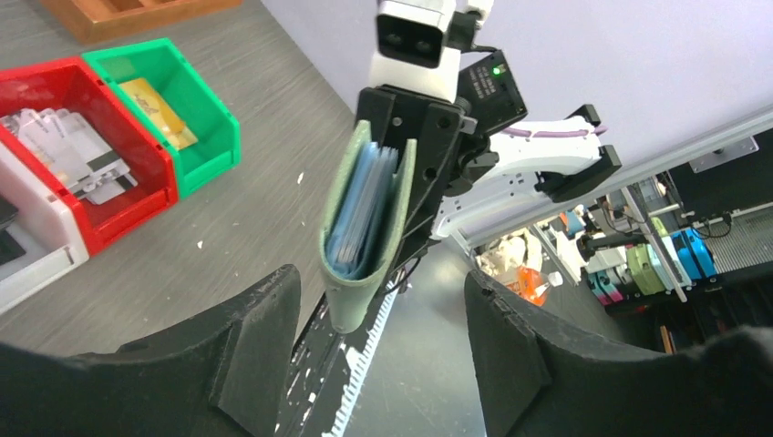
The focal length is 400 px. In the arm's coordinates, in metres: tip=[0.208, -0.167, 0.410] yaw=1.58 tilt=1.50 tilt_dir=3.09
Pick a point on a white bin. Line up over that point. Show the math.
White bin: at (44, 228)
Where the gripper would land: (365, 274)
Offset right in the picture ≈ -0.109 m
Offset up in the picture ≈ 0.136 m
Picture right, in the arm's axes = (cos(yaw), sin(yaw)) = (cos(1.58), sin(1.58)) = (-0.009, 1.000)
Picture up, in the arm's axes = (-sin(yaw), cos(yaw)) = (-1.000, -0.009)
Move = offset right · picture right + offset up · picture up = -0.109 · (-0.009, 1.000) + 0.136 · (-1.000, -0.009) = (-0.135, -0.110) m
Target = tip + move = (0.208, -0.167) + (-0.135, -0.110) = (0.073, -0.277) m
Distance to move = √((-0.135)² + (-0.110)²) = 0.174 m
Lined up before the move (within 0.02 m)? 0.174 ≥ 0.02, so no
